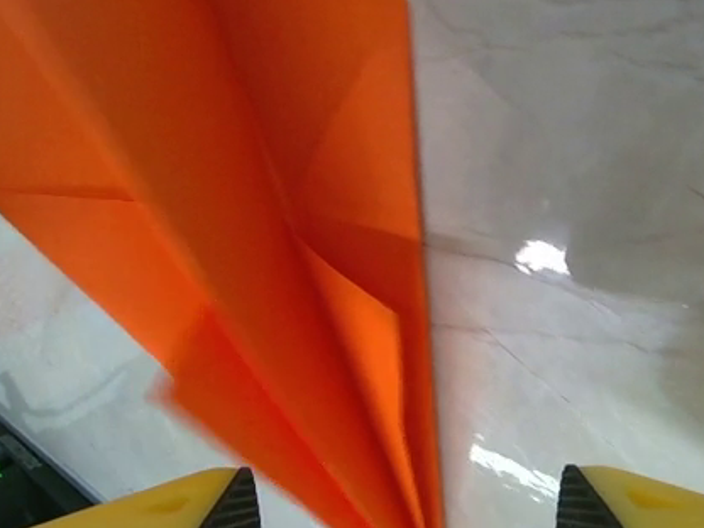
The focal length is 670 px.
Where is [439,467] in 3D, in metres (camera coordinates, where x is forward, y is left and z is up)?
(0.143, -0.019, -0.044)

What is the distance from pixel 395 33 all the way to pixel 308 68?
21mm

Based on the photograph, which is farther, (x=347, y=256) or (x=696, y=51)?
(x=347, y=256)

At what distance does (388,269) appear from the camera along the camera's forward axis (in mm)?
128

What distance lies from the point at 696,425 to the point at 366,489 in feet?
0.222

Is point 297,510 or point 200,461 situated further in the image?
point 200,461

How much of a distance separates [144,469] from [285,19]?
21.1cm

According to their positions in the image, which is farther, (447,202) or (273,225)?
(273,225)

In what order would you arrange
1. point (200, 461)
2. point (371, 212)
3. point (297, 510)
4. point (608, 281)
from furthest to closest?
1. point (200, 461)
2. point (297, 510)
3. point (371, 212)
4. point (608, 281)

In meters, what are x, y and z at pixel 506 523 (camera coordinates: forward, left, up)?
(0.134, -0.032, -0.053)

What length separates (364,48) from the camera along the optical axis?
0.369 ft

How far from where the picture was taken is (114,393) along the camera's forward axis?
266 millimetres

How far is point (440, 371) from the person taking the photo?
13.1 centimetres

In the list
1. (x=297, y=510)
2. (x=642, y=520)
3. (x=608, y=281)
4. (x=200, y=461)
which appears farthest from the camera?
(x=200, y=461)

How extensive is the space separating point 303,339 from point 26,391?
0.280m

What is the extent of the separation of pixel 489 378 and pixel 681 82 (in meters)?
0.063

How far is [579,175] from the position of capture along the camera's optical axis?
0.310 ft

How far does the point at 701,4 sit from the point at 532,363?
6.3cm

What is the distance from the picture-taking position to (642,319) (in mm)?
96

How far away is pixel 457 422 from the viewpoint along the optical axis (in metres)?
0.133

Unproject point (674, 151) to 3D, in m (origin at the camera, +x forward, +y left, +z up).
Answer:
(0.084, -0.042, 0.015)

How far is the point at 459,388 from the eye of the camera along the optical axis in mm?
129

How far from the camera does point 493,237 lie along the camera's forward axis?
11.0cm
